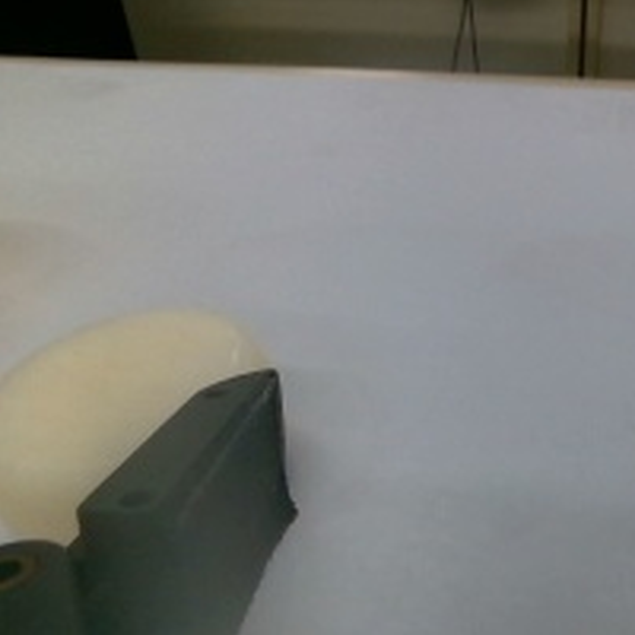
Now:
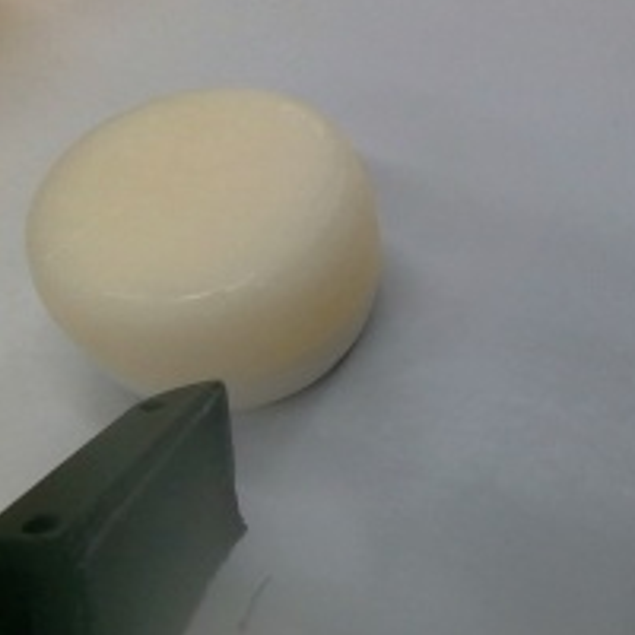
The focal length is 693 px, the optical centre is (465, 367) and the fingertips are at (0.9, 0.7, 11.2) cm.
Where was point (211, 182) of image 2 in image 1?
[138, 373]
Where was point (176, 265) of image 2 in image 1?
[106, 436]
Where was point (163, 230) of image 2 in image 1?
[96, 412]
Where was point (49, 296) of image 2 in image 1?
out of view
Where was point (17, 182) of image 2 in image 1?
out of view
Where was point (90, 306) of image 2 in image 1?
[29, 479]
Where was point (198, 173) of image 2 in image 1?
[127, 368]
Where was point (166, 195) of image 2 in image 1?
[100, 386]
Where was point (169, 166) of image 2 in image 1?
[103, 366]
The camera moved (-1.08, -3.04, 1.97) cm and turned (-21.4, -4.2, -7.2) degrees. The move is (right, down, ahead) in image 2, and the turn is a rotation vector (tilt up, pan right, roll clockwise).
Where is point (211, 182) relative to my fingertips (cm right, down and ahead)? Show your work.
In image 1: (138, 373)
Lens distortion: small
Corrected for the turn = (138, 373) rotated by (21.4, 4.2, 7.2) degrees = (194, 66)
Shift in y = 66 - 182 = -116 px
Pixels from centre = 66 - 367 = -301 px
Depth = (focal length * move down - pixels from centre * move ahead) / shift = (693 * (-3.04) - (-301) * 1.97) / (-116) = (-2106.72 - (-592.97)) / (-116) = -1513.75 / (-116) = 13.0 cm
Right of the camera = (x - centre x) * depth / focal length = (211 - 465) * 13.0 / 693 = -4.8 cm
Down from the camera = (y - centre y) * depth / focal length = (182 - 367) * 13.0 / 693 = -3.5 cm
From the fingertips = (right, down, depth) - fingertips = (-4.8, -3.5, 13.0) - (0.9, 0.7, 11.2) = (-5.7, -4.2, 1.8) cm
Would the fingertips close on that exact spot? no
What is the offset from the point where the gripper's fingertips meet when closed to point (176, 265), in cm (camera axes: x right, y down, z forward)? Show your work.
In image 1: (106, 436)
Lens distortion: small
Corrected for the turn = (106, 436) rotated by (21.4, 4.2, 7.2) degrees = (165, 131)
Shift in y = 131 - 265 = -134 px
Pixels from centre = 131 - 367 = -236 px
Depth = (focal length * move down - pixels from centre * move ahead) / shift = (693 * (-3.04) - (-236) * 1.97) / (-134) = (-2106.72 - (-464.92)) / (-134) = -1641.8 / (-134) = 12.3 cm
Right of the camera = (x - centre x) * depth / focal length = (176 - 465) * 12.3 / 693 = -5.1 cm
Down from the camera = (y - centre y) * depth / focal length = (265 - 367) * 12.3 / 693 = -1.8 cm
From the fingertips = (right, down, depth) - fingertips = (-5.1, -1.8, 12.3) - (0.9, 0.7, 11.2) = (-6.0, -2.5, 1.1) cm
Would the fingertips close on that exact spot? no
